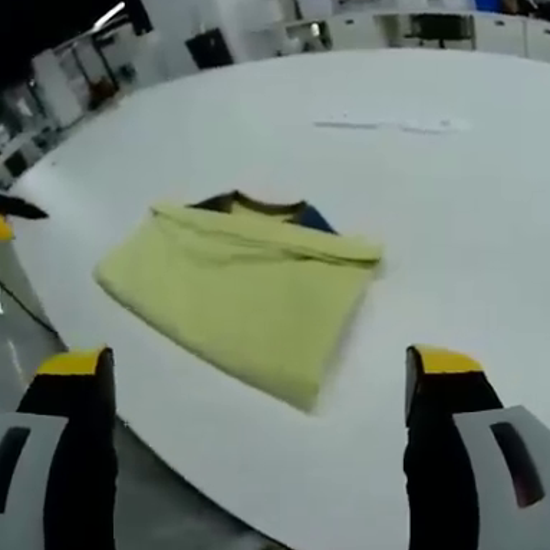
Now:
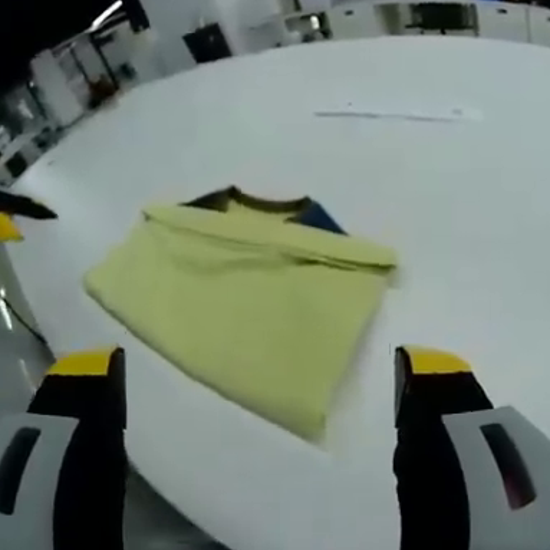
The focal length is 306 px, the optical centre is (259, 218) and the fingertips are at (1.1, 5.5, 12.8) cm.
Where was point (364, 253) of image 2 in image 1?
[353, 250]
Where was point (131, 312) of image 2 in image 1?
[141, 300]
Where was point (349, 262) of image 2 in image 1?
[340, 257]
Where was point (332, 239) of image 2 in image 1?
[325, 238]
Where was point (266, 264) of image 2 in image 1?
[266, 259]
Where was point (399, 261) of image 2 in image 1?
[384, 255]
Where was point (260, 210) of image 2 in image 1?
[261, 212]
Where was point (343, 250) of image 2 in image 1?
[335, 248]
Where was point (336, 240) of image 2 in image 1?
[329, 239]
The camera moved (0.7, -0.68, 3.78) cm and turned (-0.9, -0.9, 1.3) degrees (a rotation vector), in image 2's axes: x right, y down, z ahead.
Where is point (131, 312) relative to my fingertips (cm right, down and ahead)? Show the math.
In image 1: (141, 300)
Lens distortion: too large to triangulate
Depth by eye ≈ 32.3 cm
Right of the camera ≈ -14.9 cm
Down from the camera ≈ 11.0 cm
Offset = (right, down, depth) - fingertips = (-14.9, 11.0, 32.3) - (1.1, 5.5, 12.8) = (-16.0, 5.5, 19.5) cm
Would closing now pinch that exact spot? no
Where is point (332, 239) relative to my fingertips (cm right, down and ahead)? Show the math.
In image 1: (325, 238)
Lens distortion: small
With the camera's turn undone = (325, 238) rotated by (0.9, 0.9, -1.3) degrees = (330, 232)
Shift in y = 232 - 239 = -7 px, too small to triangulate
Depth by eye ≈ 28.7 cm
Right of the camera ≈ 7.0 cm
Down from the camera ≈ 2.0 cm
Offset = (right, down, depth) - fingertips = (7.0, 2.0, 28.7) - (1.1, 5.5, 12.8) = (5.9, -3.5, 15.9) cm
Would closing now pinch that exact spot? no
